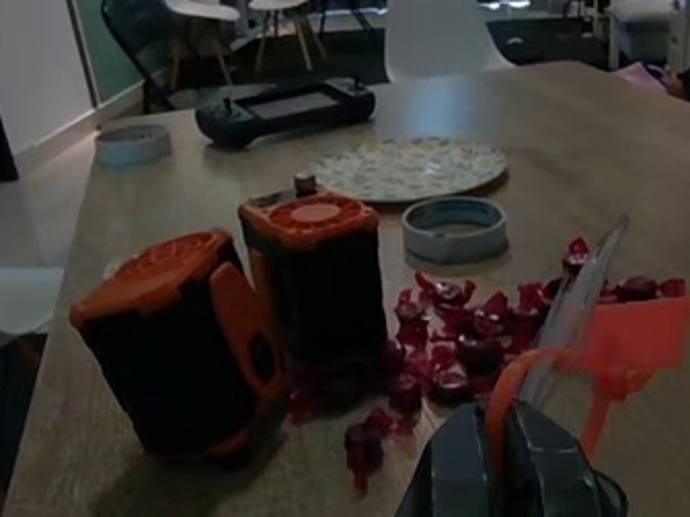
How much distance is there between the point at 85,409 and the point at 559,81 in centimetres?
80.2

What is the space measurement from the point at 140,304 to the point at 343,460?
0.12m

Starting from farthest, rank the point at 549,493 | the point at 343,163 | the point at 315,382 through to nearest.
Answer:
the point at 343,163 > the point at 315,382 > the point at 549,493

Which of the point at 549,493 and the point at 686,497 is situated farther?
the point at 686,497

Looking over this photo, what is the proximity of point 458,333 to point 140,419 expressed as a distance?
0.19m

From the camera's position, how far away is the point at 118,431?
17.35 inches

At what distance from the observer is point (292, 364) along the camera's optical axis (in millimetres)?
473

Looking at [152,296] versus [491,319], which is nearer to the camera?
[152,296]

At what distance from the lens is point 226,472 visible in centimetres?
39.8

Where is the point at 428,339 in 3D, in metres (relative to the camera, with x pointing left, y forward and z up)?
(-0.050, 0.486, -0.048)

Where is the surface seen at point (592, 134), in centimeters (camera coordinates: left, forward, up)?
(-25.8, 85.9, 12.9)

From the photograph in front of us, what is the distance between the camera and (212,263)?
15.89 inches

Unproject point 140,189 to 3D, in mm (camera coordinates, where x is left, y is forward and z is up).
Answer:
(193, 836, 64)

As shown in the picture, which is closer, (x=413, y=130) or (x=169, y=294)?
(x=169, y=294)

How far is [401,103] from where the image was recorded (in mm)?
1046

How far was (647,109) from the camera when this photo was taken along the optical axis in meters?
0.92

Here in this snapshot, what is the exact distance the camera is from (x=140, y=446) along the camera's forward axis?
1.398 ft

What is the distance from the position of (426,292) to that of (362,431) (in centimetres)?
16.5

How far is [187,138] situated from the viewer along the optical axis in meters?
1.00

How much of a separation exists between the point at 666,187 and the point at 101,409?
1.599 feet

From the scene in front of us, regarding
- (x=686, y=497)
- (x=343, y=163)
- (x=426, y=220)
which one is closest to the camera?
(x=686, y=497)

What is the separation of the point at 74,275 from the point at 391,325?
0.871ft

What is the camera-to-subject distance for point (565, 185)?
0.73 metres
